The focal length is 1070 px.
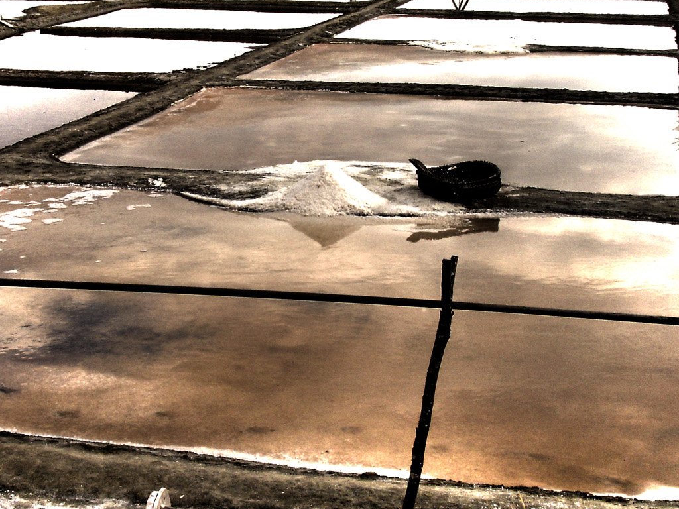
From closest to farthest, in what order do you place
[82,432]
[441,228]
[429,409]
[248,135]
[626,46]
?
[429,409] → [82,432] → [441,228] → [248,135] → [626,46]

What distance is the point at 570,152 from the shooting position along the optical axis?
9068mm

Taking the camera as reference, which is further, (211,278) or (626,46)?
(626,46)

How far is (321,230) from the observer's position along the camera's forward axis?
6854mm

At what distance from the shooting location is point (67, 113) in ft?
35.0

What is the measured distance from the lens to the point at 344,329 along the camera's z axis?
544 centimetres

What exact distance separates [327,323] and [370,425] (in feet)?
3.79

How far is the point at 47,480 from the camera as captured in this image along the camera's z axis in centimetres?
383

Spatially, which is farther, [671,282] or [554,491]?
[671,282]

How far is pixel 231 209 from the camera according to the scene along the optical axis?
7.28 meters

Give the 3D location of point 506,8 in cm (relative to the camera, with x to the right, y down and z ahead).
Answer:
(285, -421, 1860)

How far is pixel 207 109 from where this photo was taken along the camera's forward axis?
1066 centimetres

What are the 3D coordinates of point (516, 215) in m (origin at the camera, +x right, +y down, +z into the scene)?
(1.18, -0.26, 7.25)

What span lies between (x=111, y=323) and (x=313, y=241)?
159cm

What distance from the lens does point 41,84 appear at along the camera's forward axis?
1200cm

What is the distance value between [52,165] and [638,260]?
4.56 m

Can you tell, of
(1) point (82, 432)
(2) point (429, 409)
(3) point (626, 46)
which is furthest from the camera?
(3) point (626, 46)

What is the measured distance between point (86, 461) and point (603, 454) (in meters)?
2.00

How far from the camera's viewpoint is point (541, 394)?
473 centimetres

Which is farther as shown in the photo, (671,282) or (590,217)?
(590,217)

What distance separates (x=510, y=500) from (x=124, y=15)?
15274mm

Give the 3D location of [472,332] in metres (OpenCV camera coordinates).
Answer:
(0.67, 0.39, 5.46)

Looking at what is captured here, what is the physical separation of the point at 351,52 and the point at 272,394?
10017mm
